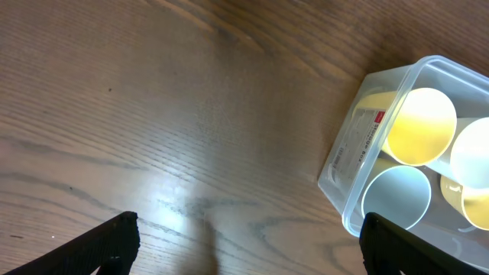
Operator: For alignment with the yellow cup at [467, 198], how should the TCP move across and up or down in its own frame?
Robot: It's 28 cm to the right and 13 cm down.
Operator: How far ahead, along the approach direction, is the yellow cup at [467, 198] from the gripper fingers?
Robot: About 18 cm along the axis.
